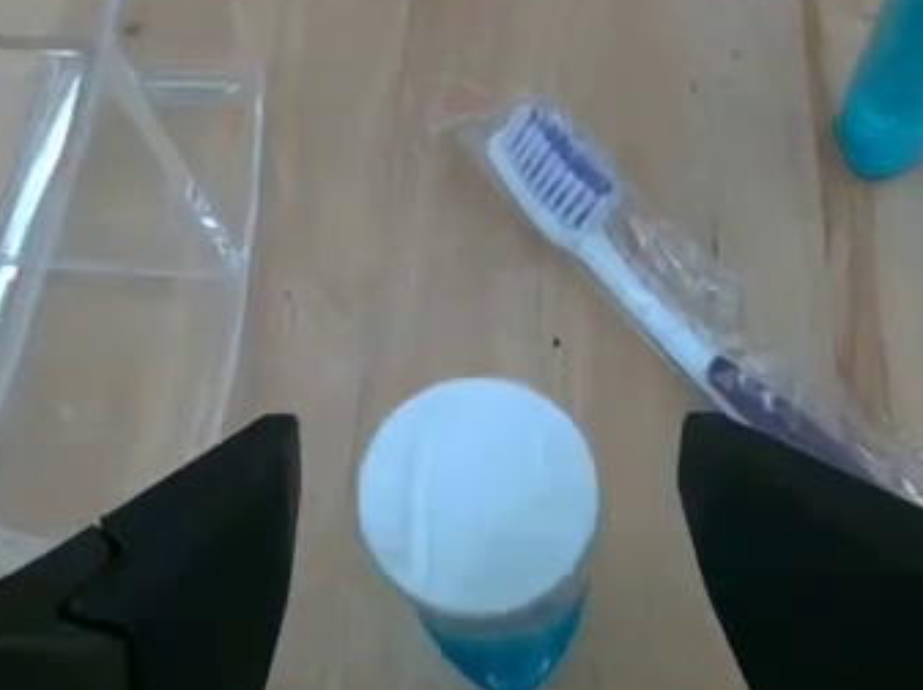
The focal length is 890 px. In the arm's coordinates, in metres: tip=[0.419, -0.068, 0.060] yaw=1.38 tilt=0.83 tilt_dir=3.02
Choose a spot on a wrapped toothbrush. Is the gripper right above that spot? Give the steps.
Wrapped toothbrush: pixel (672, 294)
Where the gripper would land: (486, 442)
Gap right in the picture ≈ 0.039 m
Gap up in the picture ≈ 0.048 m
Picture right, in the arm's axes = (cos(yaw), sin(yaw)) = (cos(1.38), sin(1.38)) = (0.190, 0.982)
Picture up, in the arm's axes = (-sin(yaw), cos(yaw)) = (-0.982, 0.190)
Move = gap right × picture right + gap up × picture up = 0.039 × (0.190, 0.982) + 0.048 × (-0.982, 0.190) = (-0.040, 0.047) m
Target = tip + move = (0.419, -0.068) + (-0.040, 0.047) = (0.379, -0.021) m
Distance to move = √((-0.040)² + 0.047²) = 0.062 m
Lined up (within 0.02 m)? 0.062 ≥ 0.02, so no
